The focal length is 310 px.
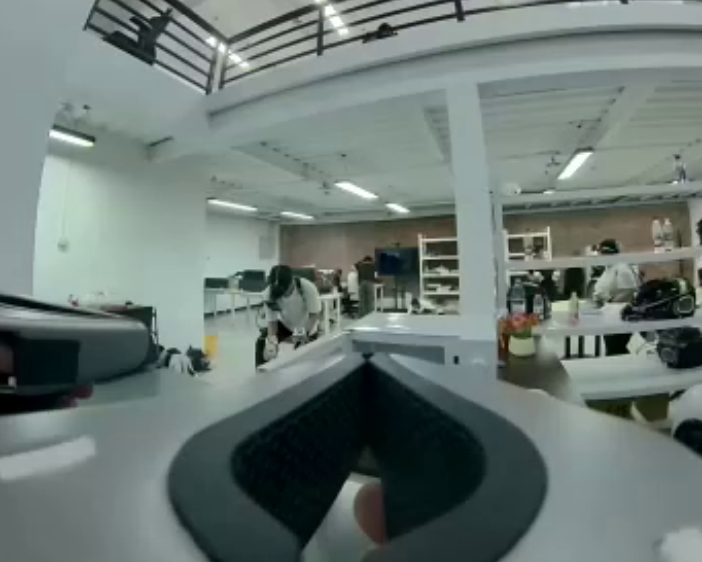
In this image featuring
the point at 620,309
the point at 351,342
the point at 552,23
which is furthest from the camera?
the point at 620,309

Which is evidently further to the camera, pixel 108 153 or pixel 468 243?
pixel 108 153

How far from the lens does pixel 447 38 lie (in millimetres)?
1535

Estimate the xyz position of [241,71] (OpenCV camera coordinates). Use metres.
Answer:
(-1.199, -2.142, 2.713)

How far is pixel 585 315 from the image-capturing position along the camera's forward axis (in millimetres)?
1810

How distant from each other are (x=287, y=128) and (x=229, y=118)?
2.009ft

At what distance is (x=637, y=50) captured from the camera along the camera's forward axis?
1114 millimetres

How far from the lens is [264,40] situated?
2.492 metres

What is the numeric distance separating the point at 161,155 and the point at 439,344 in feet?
12.512

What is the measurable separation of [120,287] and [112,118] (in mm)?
1828

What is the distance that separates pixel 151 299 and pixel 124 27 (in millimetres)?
2970

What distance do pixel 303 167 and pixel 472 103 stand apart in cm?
297.5

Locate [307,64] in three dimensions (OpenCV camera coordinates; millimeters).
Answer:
(-358, -1617, 1992)

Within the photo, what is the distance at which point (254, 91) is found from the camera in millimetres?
2246

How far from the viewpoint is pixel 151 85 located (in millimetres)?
2087

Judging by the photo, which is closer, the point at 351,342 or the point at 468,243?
the point at 351,342

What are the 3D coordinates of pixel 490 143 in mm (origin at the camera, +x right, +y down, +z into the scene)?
(1644, -1571, 3171)

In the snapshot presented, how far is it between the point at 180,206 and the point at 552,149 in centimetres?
494.8

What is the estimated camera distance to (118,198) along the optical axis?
9.986 ft

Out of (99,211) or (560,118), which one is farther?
(99,211)

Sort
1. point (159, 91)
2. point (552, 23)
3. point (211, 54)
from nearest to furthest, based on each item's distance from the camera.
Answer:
point (552, 23)
point (159, 91)
point (211, 54)

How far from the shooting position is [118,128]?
2.706 metres

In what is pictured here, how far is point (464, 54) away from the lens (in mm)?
1593
